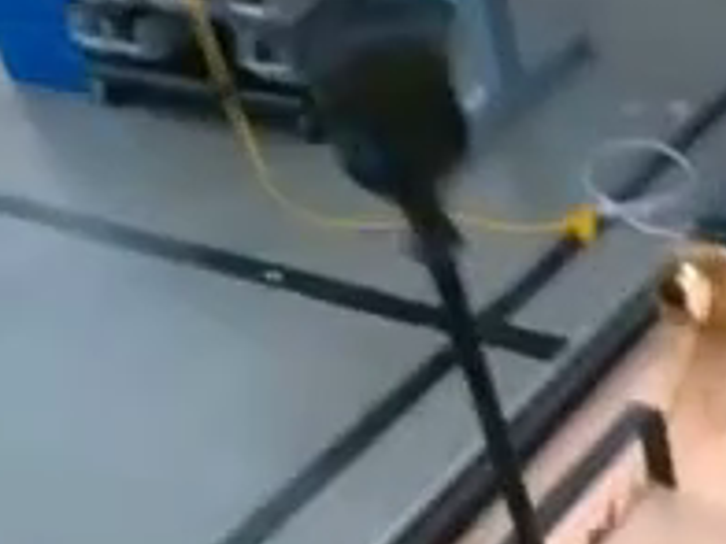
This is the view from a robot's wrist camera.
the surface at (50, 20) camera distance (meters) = 3.68
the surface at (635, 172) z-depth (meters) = 2.63
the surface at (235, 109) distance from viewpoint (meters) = 3.27
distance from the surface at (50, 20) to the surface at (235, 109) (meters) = 0.71
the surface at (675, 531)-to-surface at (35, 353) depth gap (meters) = 2.26
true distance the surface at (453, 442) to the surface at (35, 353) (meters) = 1.00
